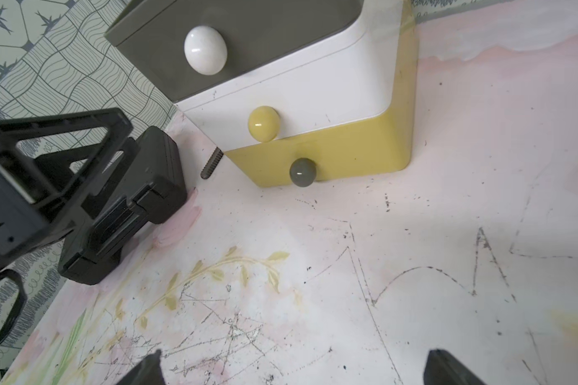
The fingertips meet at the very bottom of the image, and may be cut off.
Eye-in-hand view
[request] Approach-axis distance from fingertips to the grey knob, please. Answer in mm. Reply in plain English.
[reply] The grey knob is 211 mm ahead.
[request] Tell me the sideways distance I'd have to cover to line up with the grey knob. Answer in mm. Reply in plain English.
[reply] Roughly 9 mm right.
